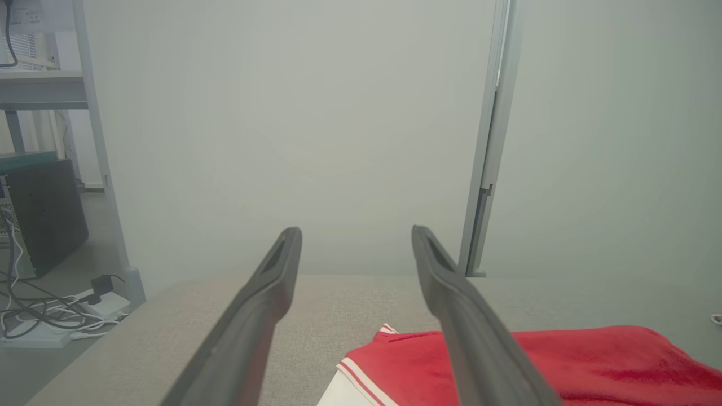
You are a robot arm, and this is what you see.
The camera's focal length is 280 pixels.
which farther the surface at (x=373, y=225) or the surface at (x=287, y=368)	surface at (x=373, y=225)
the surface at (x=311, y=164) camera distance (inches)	28.1
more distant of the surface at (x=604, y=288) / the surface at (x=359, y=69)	surface at (x=359, y=69)
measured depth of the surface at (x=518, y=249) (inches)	32.1
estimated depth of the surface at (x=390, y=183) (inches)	29.1
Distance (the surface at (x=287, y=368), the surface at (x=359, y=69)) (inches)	24.8
